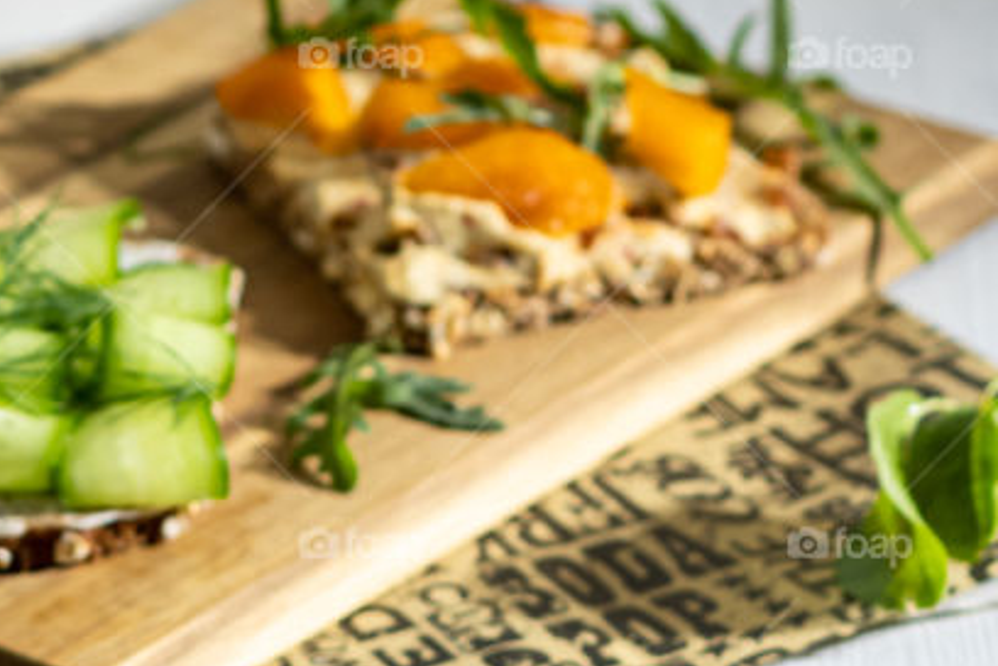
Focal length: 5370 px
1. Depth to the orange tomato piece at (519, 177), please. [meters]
1.134 m
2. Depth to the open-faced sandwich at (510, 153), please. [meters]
1.139 m
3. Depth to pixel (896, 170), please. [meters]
1.186 m
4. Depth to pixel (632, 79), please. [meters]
1.161 m
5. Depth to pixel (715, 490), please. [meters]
1.088 m
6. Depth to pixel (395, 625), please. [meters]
1.047 m
